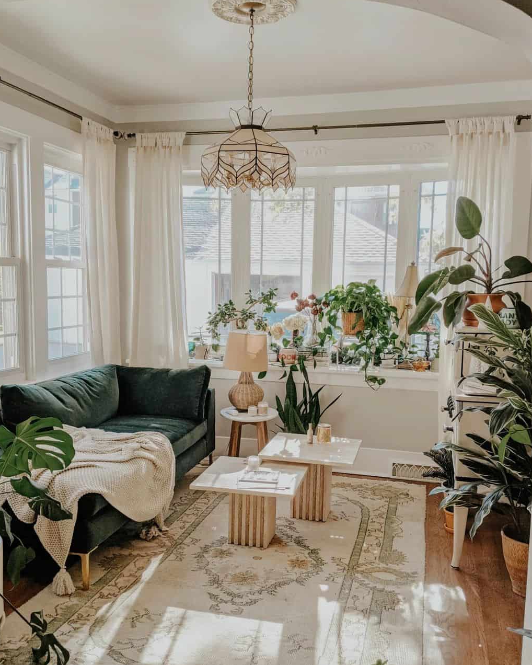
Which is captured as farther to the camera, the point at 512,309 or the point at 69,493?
the point at 512,309

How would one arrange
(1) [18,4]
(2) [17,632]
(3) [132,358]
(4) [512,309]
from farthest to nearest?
(3) [132,358] → (4) [512,309] → (1) [18,4] → (2) [17,632]

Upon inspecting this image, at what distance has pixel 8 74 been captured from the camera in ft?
12.3

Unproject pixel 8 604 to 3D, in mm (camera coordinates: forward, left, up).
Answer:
(2713, 1151, -1214)

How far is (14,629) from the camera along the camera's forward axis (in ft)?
8.24

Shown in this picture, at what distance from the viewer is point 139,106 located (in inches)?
195

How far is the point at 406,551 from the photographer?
335 centimetres

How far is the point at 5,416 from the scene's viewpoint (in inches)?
137

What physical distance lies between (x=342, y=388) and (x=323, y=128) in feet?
6.51

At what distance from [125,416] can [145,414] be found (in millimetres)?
149

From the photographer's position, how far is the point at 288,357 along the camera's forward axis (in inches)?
191

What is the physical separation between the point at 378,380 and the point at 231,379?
1200 mm

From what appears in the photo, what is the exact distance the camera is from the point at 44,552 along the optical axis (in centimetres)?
296

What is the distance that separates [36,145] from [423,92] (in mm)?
2702

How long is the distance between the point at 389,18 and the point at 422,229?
190 cm

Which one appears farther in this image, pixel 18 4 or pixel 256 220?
pixel 256 220

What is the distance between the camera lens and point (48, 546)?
9.18ft

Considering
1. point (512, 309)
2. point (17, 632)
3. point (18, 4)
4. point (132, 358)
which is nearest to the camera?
point (17, 632)

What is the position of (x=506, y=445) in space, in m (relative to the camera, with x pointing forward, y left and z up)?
(2.49, -0.97, -0.46)

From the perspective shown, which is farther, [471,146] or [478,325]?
[471,146]

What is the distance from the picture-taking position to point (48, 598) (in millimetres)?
2769

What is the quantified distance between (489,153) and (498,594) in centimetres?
284

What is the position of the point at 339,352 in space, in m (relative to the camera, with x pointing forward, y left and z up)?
(4.89, -0.59, -0.16)
